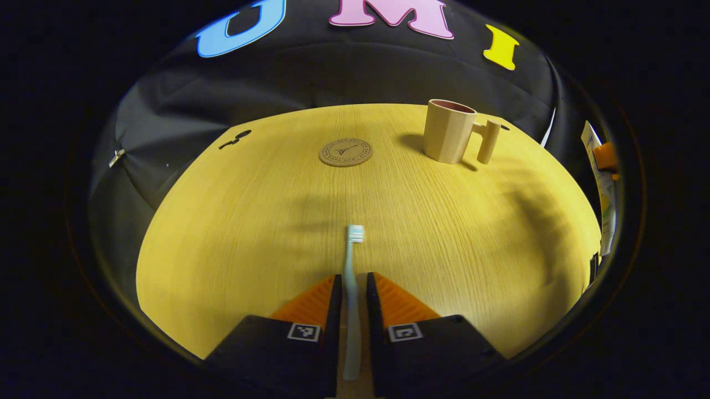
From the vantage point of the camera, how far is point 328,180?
25.1 cm

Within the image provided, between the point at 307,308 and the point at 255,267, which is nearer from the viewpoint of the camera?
the point at 307,308

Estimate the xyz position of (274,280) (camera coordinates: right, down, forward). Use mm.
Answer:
(-81, 88, 152)

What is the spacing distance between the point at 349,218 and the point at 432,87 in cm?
55.4

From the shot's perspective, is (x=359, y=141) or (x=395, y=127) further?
(x=395, y=127)

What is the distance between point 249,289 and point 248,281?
10mm

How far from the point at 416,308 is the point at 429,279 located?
0.068 m

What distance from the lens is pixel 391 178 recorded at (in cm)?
24.3

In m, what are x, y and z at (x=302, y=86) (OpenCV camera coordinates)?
(-0.157, -0.407, 0.410)

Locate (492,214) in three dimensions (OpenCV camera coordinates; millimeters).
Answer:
(186, 16, 185)

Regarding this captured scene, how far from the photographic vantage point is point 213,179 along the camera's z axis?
27.6cm

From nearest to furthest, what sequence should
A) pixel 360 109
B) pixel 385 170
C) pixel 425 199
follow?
pixel 425 199 → pixel 385 170 → pixel 360 109

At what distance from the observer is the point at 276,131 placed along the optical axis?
1.298 feet

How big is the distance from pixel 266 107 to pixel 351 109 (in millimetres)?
288

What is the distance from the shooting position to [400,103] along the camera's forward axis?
50.0 cm

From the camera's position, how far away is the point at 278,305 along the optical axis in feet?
0.436

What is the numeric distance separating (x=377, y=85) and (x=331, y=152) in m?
0.359

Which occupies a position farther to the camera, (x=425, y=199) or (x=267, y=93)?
(x=267, y=93)

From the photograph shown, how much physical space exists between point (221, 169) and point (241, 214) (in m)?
0.183

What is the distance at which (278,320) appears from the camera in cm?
6.8

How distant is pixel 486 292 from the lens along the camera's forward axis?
0.123m

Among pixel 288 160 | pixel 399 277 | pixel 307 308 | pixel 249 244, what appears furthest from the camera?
pixel 288 160

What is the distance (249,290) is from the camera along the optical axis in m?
0.142
